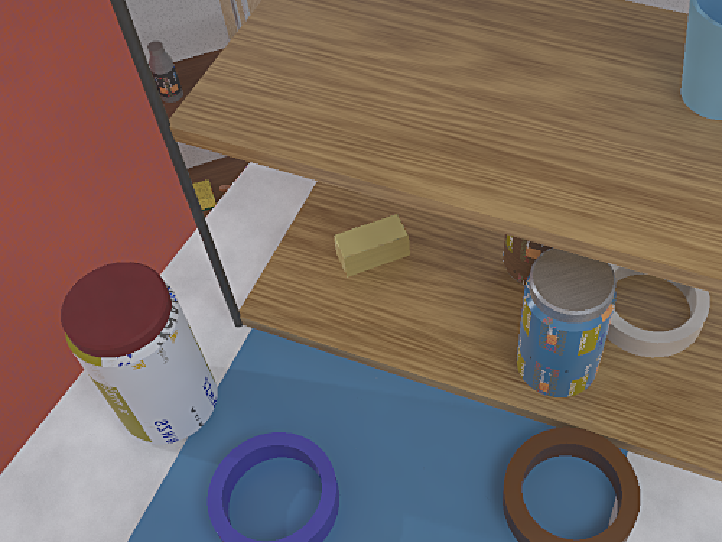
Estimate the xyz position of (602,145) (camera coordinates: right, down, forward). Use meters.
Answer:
(0.157, -0.082, 0.553)

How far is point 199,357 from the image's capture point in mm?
700

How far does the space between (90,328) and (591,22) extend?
1.371 ft

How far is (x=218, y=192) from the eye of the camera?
2.12 m

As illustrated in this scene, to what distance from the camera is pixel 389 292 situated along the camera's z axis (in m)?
0.79

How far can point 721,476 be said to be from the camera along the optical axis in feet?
2.17

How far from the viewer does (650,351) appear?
2.351 ft

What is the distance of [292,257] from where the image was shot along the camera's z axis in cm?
81.8

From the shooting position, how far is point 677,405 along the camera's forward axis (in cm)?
69.5

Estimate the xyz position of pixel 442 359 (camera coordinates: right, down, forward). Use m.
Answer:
(0.070, 0.075, 0.741)

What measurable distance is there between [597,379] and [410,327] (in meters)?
0.17

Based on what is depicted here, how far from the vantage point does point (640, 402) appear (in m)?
0.70

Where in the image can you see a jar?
(139, 351)
